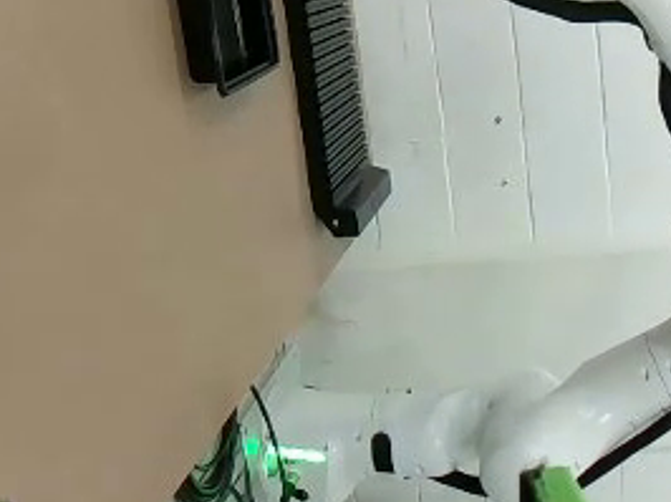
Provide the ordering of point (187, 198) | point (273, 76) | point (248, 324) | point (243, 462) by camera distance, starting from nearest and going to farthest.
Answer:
point (187, 198) → point (248, 324) → point (273, 76) → point (243, 462)

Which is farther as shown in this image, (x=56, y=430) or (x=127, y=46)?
(x=127, y=46)

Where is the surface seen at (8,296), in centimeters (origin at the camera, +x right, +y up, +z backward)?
(-16.9, -2.4, -45.3)

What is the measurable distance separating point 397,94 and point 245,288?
1.434 m

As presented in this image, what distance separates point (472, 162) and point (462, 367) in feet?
1.641

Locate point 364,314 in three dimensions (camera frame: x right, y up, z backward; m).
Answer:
(0.073, -0.158, -2.279)

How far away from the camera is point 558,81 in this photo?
6.624 ft

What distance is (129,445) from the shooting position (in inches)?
22.47

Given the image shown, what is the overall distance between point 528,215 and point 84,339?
172.2 centimetres

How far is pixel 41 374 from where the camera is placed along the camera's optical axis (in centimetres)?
47.9

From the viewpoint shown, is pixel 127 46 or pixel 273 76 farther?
pixel 273 76

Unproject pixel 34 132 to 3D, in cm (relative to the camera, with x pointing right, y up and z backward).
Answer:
(-16.6, 6.5, -48.0)

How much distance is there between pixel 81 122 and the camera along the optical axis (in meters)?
0.528

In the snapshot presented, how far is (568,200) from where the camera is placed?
2.093m

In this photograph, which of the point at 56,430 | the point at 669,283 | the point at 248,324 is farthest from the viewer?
the point at 669,283

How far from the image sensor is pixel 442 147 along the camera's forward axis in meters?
2.145

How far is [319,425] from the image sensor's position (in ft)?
3.761

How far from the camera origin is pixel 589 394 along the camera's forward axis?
0.968 metres

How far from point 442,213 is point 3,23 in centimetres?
179.7

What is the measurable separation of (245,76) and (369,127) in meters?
1.469

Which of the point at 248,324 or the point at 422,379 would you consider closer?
the point at 248,324

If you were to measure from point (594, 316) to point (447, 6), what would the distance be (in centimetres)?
80.2

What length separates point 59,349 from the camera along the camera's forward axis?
0.497m
